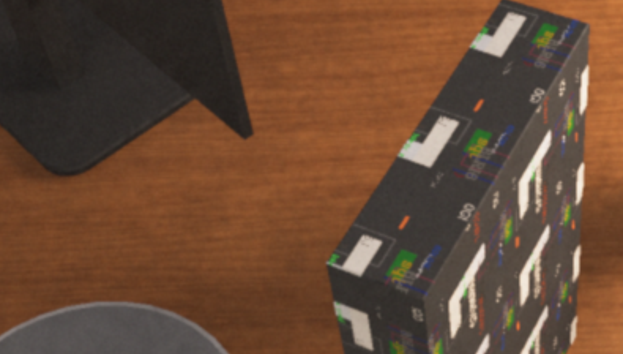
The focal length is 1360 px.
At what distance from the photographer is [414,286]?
0.623 meters

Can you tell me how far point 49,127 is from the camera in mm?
1128

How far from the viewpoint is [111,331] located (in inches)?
35.30

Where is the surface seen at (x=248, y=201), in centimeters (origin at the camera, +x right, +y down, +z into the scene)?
(-4.8, 1.9, 106.6)

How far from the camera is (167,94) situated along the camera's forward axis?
113.6 centimetres

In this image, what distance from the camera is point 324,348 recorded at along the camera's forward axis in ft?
3.185

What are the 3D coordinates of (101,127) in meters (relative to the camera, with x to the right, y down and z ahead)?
(-0.168, -0.040, 1.121)

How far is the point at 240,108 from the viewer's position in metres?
0.929

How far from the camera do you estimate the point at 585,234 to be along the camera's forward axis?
3.296ft

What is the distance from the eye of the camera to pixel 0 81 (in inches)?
46.03

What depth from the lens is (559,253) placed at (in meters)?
0.824

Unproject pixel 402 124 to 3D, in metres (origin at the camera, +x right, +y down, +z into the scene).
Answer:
(0.074, -0.043, 1.097)
